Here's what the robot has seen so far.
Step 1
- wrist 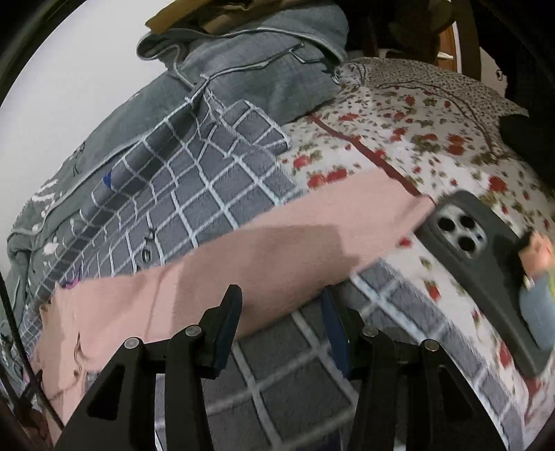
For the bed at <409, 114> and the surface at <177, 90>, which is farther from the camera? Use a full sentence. Given the bed at <409, 114> and the surface at <177, 90>, the farther one from the lens is the surface at <177, 90>.
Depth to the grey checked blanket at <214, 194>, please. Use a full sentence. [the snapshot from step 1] The grey checked blanket at <214, 194> has a depth from the camera of 21.4 cm.
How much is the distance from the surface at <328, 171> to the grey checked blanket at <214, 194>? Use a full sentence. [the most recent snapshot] The distance separating the surface at <328, 171> and the grey checked blanket at <214, 194> is roughly 11.8 cm.
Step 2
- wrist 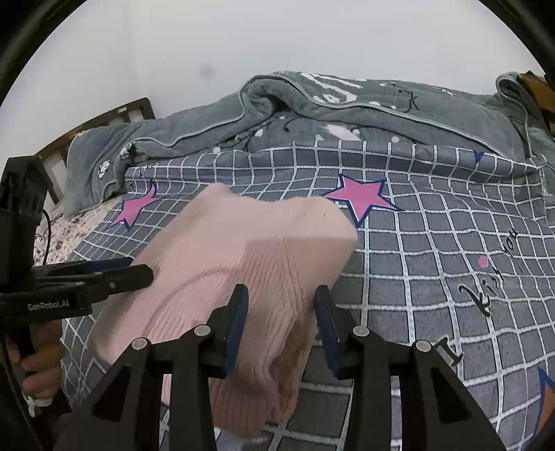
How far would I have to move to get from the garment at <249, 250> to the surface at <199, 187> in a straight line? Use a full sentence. The segment joining the garment at <249, 250> and the surface at <199, 187> has a length of 33.0 cm.
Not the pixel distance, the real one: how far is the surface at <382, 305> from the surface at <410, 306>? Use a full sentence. The actual distance between the surface at <382, 305> and the surface at <410, 306> is close to 2.8 cm.
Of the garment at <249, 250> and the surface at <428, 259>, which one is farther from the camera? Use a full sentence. Depth comparison of the surface at <428, 259> and the garment at <249, 250>: the farther is the surface at <428, 259>.
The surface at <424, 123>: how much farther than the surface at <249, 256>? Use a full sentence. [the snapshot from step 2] The surface at <424, 123> is farther from the camera than the surface at <249, 256> by 12.2 cm.
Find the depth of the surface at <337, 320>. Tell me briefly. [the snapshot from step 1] The surface at <337, 320> sits 8.4 cm from the camera.
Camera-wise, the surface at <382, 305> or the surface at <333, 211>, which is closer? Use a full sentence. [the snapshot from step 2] Of the surface at <382, 305> and the surface at <333, 211>, the camera is closer to the surface at <382, 305>.
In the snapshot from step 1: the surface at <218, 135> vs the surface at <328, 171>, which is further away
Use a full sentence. Comparing the surface at <328, 171> and the surface at <218, 135>, the more distant object is the surface at <218, 135>.
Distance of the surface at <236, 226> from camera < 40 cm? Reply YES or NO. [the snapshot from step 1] YES
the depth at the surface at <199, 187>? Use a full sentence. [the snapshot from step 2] The z-distance from the camera to the surface at <199, 187> is 43.5 cm.
